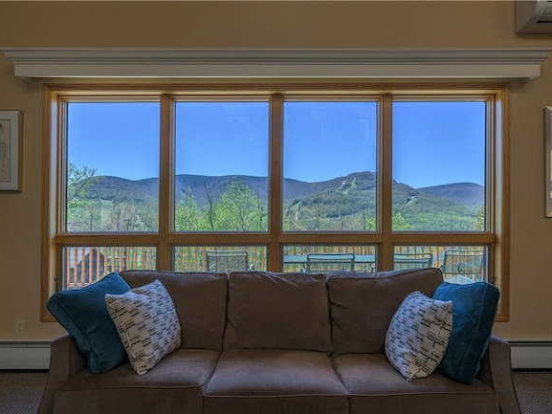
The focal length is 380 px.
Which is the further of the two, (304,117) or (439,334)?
(304,117)

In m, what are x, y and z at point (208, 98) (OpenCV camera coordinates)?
(-0.55, -0.89, 3.08)

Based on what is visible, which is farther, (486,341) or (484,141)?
(484,141)

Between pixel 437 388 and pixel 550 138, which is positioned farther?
pixel 550 138

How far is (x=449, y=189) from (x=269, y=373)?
2.14 metres

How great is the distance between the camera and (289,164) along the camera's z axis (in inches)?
121

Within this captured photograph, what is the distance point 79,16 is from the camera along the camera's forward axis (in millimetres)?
2932

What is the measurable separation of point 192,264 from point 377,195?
5.25 feet

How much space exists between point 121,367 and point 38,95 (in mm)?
2263

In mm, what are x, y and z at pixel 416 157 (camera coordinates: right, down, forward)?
(1146, -405, 3065)

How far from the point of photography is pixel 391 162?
303 centimetres

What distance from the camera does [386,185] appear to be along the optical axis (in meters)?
3.02

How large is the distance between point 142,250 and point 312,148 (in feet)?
5.29

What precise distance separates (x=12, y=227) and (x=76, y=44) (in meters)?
1.50

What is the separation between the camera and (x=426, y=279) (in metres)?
2.24

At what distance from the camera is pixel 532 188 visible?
291cm

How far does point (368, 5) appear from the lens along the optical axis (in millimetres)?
2912

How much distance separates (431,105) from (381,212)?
973 millimetres

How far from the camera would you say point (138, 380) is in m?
1.75

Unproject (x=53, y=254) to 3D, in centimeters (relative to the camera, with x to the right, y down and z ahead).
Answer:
(-177, 38, 302)

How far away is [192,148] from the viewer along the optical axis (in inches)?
122
